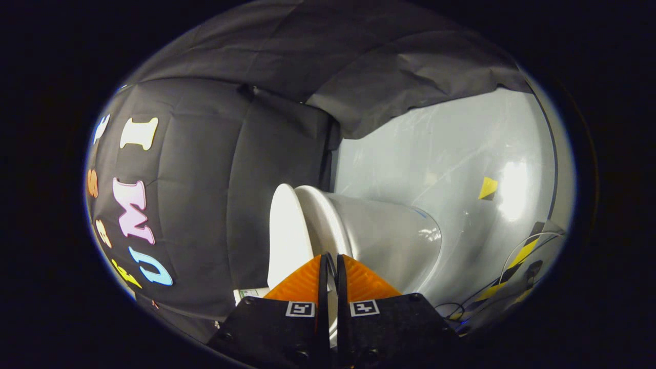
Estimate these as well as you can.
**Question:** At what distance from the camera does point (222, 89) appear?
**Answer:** Point (222, 89) sits about 476 mm away.

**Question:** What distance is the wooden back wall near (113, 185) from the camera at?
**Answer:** I don't see any wooden back wall in this image.

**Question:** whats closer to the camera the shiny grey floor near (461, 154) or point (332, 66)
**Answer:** The shiny grey floor near (461, 154) is in front.

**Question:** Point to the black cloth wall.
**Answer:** (205, 205)

